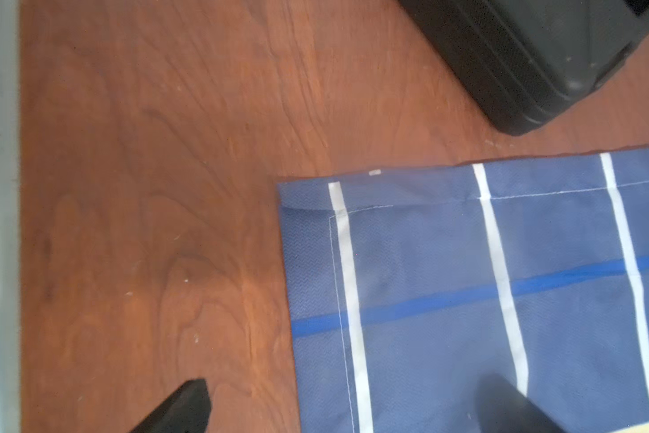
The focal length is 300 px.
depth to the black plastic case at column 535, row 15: 17 centimetres
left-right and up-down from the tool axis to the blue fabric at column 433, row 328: 6 centimetres to the right / 7 centimetres down
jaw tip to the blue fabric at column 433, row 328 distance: 12 centimetres
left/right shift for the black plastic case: 10 centimetres to the right
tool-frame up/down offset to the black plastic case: 10 centimetres up
